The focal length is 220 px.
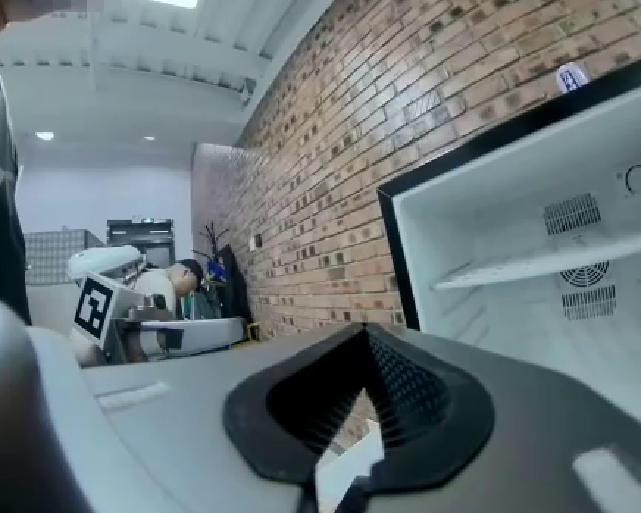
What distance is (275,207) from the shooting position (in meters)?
1.342

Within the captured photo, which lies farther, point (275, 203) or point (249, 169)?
point (249, 169)

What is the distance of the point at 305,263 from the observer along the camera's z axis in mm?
1131

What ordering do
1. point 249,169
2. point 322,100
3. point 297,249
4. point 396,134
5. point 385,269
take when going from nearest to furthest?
point 396,134 < point 385,269 < point 322,100 < point 297,249 < point 249,169

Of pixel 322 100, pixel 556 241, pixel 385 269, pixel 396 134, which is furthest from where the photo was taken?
pixel 322 100

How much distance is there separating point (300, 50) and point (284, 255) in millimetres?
1218

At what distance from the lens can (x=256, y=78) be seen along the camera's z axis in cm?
149.2

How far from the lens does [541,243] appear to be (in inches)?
9.98

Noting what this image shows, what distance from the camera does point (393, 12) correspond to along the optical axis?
0.491 m

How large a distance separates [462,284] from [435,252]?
6.0 centimetres

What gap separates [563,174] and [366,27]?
93.5 cm

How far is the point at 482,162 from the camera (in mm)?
158

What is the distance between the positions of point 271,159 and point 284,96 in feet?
1.334

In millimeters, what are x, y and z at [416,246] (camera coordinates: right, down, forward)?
(118, -10, 258)

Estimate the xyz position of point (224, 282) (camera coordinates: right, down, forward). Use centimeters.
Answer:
(-85.1, 24.5, 198.8)

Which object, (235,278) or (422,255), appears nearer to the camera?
(422,255)

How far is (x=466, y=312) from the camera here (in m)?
0.298

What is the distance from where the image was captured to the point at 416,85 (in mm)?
503

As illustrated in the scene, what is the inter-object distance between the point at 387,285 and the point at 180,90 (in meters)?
2.248

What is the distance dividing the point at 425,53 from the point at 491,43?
0.685ft

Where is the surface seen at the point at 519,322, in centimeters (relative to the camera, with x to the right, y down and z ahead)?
(34.3, 13.5, 30.1)

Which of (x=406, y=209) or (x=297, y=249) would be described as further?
(x=297, y=249)

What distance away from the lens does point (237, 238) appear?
210.2cm
